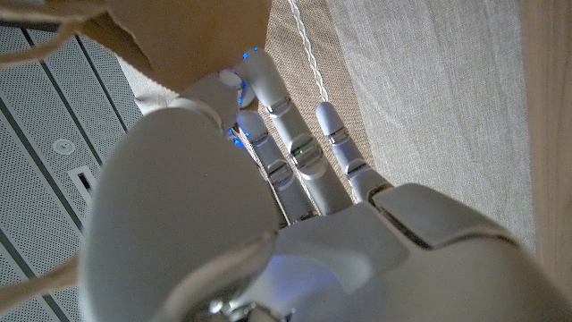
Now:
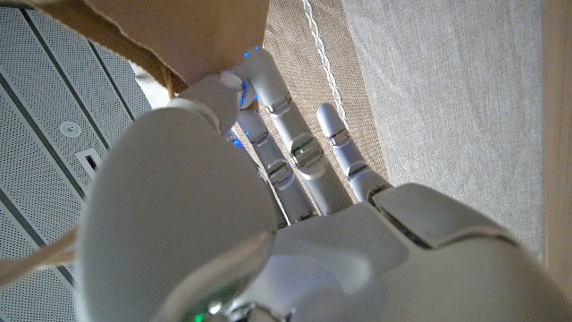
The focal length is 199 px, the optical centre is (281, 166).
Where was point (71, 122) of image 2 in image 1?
[65, 139]
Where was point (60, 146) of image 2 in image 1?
[52, 163]
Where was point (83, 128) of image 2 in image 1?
[77, 145]
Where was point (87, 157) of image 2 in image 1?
[79, 175]
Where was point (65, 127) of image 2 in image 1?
[59, 144]
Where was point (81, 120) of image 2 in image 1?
[76, 137]
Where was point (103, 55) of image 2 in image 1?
[102, 73]
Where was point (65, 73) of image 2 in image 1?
[62, 91]
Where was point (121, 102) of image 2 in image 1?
[117, 119]
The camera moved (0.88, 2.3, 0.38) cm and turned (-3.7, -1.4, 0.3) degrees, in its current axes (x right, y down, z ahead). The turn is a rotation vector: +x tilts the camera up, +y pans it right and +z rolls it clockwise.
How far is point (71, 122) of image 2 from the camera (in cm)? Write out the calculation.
In image 1: (65, 139)
Lens distortion: small
Without the rotation = (65, 139) rotated by (3.7, 1.4, -0.3) degrees = (73, 128)
Parallax in y = 128 - 122 = 6 px, too small to triangulate
Depth by eye ≈ 99.6 cm
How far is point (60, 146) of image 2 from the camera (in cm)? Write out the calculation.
In image 1: (52, 163)
Lens distortion: small
Without the rotation = (52, 163) rotated by (3.7, 1.4, -0.3) degrees = (62, 152)
Parallax in y = 152 - 146 = 6 px, too small to triangulate
Depth by eye ≈ 94.9 cm
